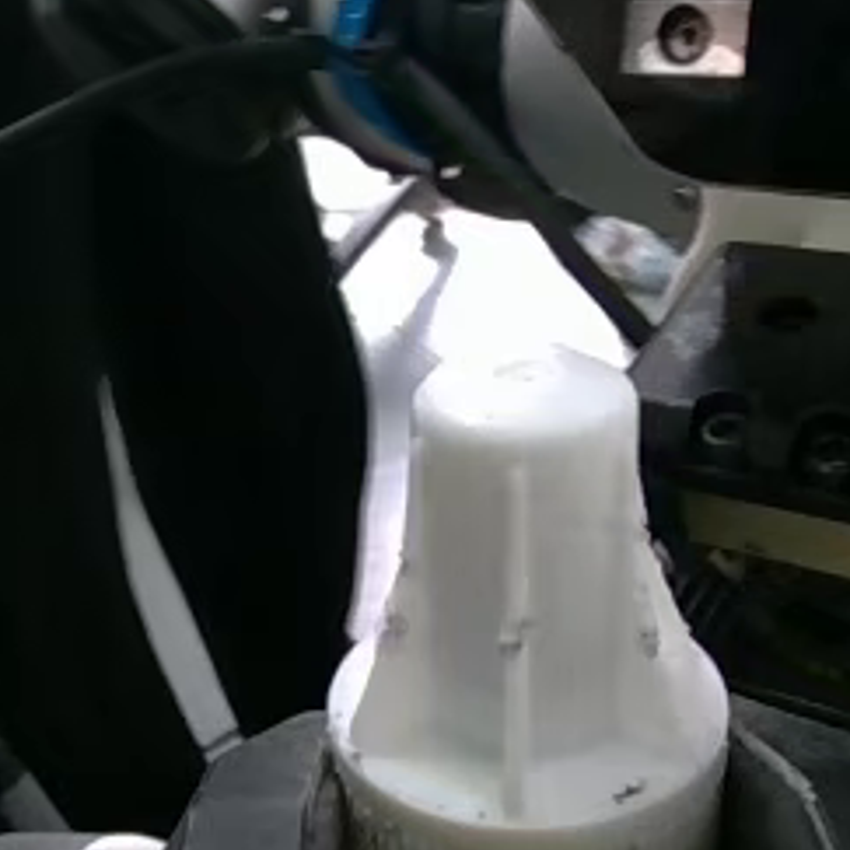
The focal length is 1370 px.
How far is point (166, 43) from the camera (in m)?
0.271
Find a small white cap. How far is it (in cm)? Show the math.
Position in the image: (529, 725)
Opposite edges: (329, 725), (718, 678)
Size in the image = √((718 - 329)² + (725 - 678)²) = 392 px
True size ≈ 2.6 cm
Distance from the camera = focal length · true size / size in the image = 1370 · 2.6 / 392 = 9.1 cm
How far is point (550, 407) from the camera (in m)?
0.080
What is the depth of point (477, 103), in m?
0.257
